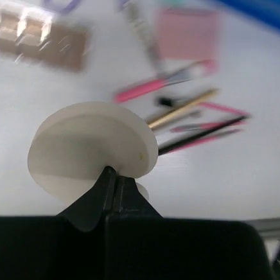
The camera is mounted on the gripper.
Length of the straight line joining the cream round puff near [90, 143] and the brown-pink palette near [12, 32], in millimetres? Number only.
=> 173
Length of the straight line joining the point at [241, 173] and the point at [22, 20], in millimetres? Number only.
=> 344
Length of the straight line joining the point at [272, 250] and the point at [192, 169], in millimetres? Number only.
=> 253
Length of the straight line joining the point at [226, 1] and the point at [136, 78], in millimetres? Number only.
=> 122
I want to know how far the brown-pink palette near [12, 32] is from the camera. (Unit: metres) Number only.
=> 0.24
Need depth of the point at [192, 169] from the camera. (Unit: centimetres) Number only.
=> 35
